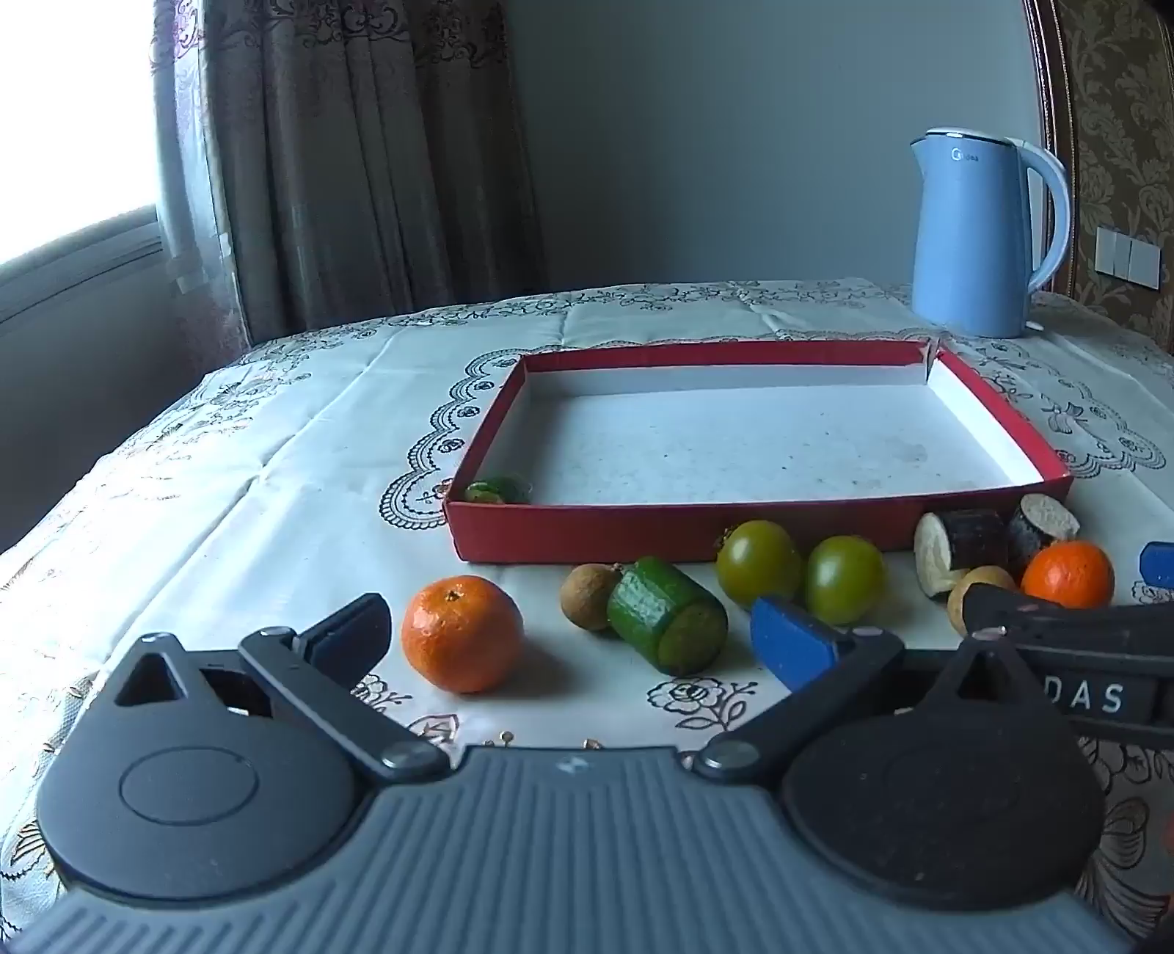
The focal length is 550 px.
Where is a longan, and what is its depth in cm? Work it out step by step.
Pixel: (587, 596)
Edge pixels: (580, 627), (594, 564)
Size in the image = √((594 - 580)² + (627 - 564)²) = 65 px
Actual size ≈ 2.5 cm
Distance from the camera = focal length × actual size / size in the image = 550 × 2.5 / 65 = 21.2 cm
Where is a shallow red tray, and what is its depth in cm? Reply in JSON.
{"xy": [660, 528], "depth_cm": 22.2}
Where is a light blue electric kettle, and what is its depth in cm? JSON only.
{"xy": [980, 235], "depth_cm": 42.3}
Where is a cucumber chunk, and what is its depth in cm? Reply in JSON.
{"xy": [666, 615], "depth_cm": 17.4}
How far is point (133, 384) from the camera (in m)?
0.69
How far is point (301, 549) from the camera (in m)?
0.27
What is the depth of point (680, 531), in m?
0.22
